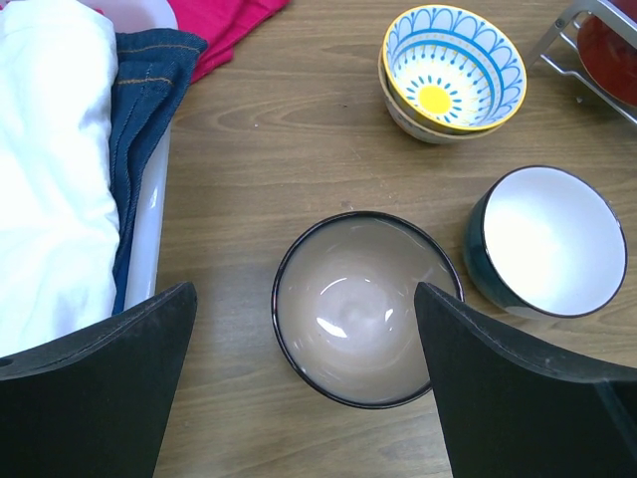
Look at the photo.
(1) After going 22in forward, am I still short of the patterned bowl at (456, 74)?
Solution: No.
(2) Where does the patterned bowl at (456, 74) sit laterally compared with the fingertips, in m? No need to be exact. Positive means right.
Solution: 0.13
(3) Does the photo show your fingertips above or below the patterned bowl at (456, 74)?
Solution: Below.
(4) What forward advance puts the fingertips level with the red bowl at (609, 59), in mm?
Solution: 251
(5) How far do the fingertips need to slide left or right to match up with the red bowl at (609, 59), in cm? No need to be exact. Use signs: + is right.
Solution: 25
